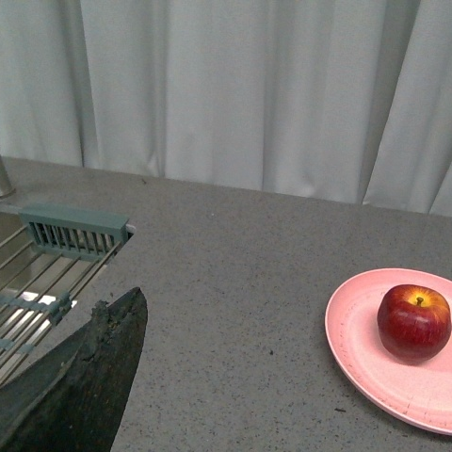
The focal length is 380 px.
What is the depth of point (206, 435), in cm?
34.7
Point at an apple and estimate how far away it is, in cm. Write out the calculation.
Location: (413, 313)
Endpoints: (414, 284), (414, 363)
Size in pixels = 363 - 284 = 79 px
Actual size: about 8.4 cm
Distance = focal length * actual size / size in pixels = 380 * 8.4 / 79 = 40.4 cm
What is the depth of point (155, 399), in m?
0.375
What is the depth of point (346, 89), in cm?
62.3
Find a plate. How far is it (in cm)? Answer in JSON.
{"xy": [432, 395], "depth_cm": 39.1}
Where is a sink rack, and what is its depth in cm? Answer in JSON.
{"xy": [31, 278], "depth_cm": 60.7}
